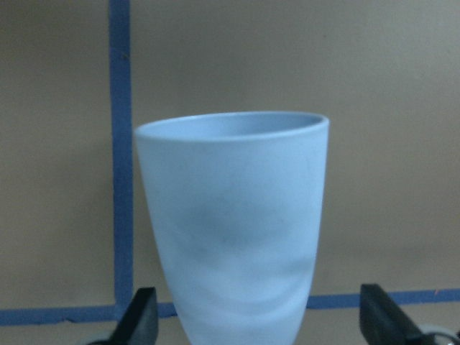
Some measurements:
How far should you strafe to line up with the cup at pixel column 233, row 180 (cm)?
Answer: About 1.1 centimetres left.
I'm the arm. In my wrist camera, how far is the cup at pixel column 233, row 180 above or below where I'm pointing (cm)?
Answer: 5.9 centimetres up in the wrist view.
